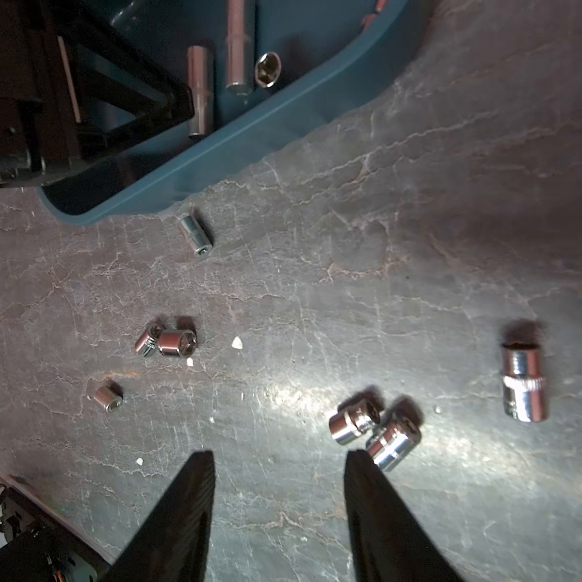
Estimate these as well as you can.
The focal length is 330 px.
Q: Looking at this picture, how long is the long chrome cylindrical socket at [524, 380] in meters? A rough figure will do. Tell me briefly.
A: The estimate for the length of the long chrome cylindrical socket at [524, 380] is 0.03 m.
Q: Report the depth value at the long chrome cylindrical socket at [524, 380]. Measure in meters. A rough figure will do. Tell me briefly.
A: The long chrome cylindrical socket at [524, 380] sits 0.14 m from the camera.
